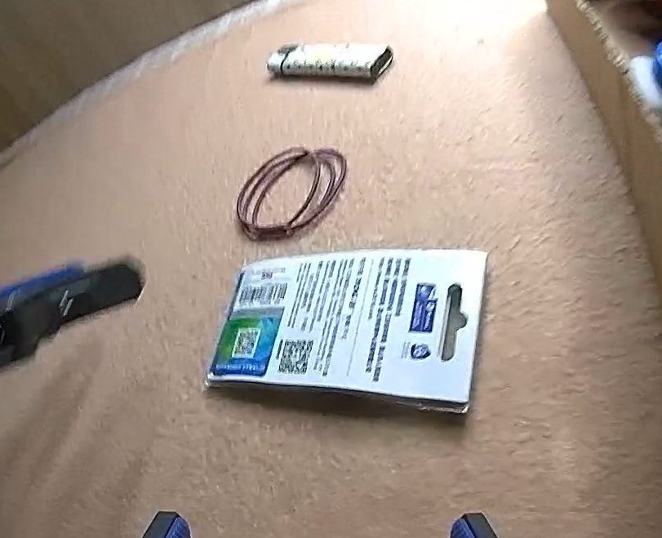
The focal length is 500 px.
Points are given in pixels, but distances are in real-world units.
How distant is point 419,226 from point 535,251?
4.9 cm

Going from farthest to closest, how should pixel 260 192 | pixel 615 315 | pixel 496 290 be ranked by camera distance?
pixel 260 192 > pixel 496 290 > pixel 615 315

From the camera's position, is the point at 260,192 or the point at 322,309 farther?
the point at 260,192

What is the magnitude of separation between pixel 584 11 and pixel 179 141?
0.26 m

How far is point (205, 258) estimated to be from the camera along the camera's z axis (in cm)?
24.8

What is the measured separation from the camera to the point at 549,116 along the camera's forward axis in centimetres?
20.6

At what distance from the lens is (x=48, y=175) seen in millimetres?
418

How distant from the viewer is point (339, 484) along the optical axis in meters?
0.16

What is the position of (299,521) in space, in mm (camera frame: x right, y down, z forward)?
(-11, 87, 159)

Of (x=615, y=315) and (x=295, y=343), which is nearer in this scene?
(x=615, y=315)

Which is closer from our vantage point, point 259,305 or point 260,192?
point 259,305

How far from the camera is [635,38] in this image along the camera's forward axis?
0.671ft

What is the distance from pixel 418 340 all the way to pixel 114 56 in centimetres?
44.1

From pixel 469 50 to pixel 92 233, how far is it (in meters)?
0.26

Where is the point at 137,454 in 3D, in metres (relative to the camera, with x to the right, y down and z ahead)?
(-0.089, 0.081, 0.205)

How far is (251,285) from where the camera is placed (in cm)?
21.6

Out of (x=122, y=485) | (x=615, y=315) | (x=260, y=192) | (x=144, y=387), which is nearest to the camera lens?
(x=615, y=315)

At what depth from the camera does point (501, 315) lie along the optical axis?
16.9cm

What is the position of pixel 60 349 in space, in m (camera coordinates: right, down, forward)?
(-0.164, 0.042, 0.271)

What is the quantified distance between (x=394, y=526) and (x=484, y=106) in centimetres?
18.7

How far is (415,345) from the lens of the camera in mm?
171

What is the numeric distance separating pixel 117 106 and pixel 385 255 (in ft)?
1.13

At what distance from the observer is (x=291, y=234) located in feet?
0.76
